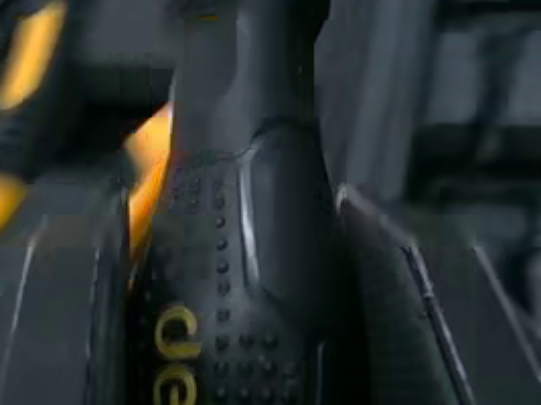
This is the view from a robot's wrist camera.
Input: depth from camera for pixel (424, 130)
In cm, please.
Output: The camera is 18.9 cm from pixel (424, 130).
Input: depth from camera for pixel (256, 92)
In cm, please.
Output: The camera is 9.0 cm from pixel (256, 92).
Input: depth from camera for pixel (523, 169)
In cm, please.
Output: The camera is 18.5 cm from pixel (523, 169).
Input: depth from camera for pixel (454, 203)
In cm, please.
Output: The camera is 18.6 cm from pixel (454, 203).
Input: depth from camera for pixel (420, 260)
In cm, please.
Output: The camera is 7.2 cm from pixel (420, 260).
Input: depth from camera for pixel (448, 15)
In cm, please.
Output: The camera is 20.5 cm from pixel (448, 15).
